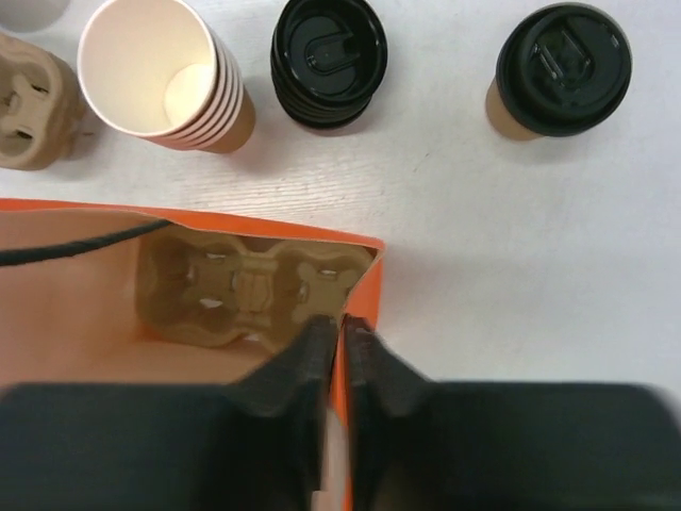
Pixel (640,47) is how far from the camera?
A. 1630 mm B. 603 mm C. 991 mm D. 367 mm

D

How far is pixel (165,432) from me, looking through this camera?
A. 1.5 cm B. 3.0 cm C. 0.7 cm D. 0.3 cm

B

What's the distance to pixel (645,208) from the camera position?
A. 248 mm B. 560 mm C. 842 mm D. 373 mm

D

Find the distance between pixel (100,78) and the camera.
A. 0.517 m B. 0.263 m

B

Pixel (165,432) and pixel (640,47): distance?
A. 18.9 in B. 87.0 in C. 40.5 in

A

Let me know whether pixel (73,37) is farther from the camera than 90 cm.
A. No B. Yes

A

